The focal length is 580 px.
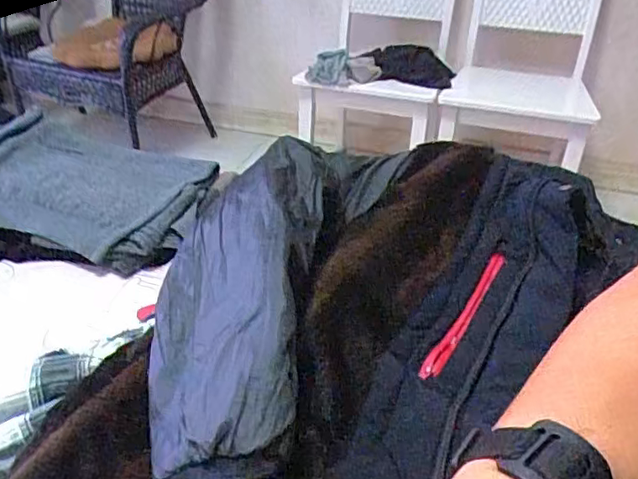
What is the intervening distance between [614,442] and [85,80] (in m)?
2.306

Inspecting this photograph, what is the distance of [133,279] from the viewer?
88.5cm

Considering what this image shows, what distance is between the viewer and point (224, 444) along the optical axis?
1.215 feet

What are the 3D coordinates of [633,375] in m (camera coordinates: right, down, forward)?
(0.145, 0.063, 0.269)

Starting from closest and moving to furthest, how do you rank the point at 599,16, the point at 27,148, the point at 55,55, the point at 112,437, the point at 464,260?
the point at 112,437 → the point at 464,260 → the point at 27,148 → the point at 599,16 → the point at 55,55

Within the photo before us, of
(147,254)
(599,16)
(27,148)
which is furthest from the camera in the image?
(599,16)

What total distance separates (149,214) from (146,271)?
3.53 inches

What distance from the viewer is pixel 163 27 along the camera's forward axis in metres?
2.670

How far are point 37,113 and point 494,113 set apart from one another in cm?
128.0

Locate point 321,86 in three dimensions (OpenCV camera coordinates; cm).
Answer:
(0.7, -53.9, 205.9)

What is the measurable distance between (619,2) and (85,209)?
4.862 ft

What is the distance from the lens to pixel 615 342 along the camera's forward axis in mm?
283

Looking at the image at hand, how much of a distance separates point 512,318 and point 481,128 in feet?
4.771

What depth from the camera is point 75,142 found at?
1.204 meters

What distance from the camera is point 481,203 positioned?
611 millimetres

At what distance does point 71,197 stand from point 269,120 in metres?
1.917

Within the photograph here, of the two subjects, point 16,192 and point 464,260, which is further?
point 16,192

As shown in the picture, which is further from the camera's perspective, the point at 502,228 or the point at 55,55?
the point at 55,55

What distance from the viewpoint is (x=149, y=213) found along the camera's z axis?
90.8 cm

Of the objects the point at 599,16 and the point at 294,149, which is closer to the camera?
the point at 294,149

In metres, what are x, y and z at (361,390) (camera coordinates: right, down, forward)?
(0.032, 0.113, 0.436)

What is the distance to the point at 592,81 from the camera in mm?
1749

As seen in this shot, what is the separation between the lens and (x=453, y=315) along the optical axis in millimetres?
514
